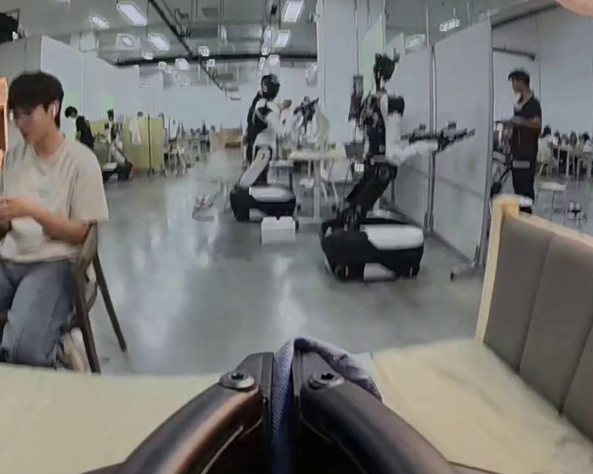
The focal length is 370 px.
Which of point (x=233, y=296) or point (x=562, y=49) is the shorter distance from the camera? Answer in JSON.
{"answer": "point (x=233, y=296)"}
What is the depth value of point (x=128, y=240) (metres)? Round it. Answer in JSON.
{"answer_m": 3.4}
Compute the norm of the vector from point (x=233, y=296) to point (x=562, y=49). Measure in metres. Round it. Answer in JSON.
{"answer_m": 7.0}
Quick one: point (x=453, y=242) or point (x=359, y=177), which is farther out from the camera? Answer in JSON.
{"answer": "point (x=453, y=242)"}
